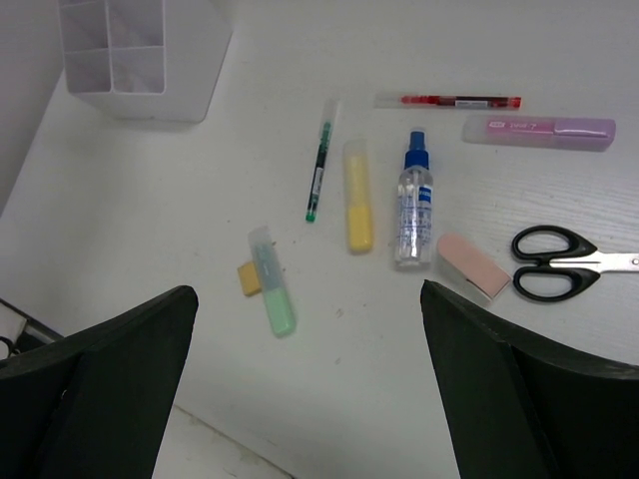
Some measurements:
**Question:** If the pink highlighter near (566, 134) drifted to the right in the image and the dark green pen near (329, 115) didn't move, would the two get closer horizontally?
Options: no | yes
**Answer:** no

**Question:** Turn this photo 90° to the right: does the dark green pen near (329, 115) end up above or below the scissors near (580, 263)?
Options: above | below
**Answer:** above

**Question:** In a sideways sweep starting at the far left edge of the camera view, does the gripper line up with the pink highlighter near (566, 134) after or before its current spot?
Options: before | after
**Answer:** after

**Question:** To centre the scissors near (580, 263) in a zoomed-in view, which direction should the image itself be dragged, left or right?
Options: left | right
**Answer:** left

